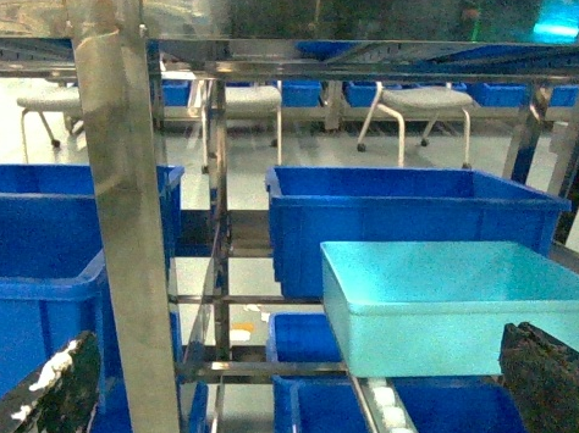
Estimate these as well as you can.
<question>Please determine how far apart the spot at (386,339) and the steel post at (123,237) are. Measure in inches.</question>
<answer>roughly 14.8 inches</answer>
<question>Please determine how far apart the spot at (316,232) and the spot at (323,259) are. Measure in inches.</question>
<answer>roughly 2.4 inches</answer>
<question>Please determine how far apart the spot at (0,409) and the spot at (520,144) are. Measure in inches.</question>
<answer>roughly 45.5 inches</answer>
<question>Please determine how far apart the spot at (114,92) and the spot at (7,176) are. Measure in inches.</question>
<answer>roughly 37.0 inches</answer>
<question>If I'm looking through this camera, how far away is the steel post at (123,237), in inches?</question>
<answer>roughly 11.3 inches</answer>
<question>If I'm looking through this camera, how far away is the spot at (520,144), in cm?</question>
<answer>roughly 107.9 centimeters</answer>
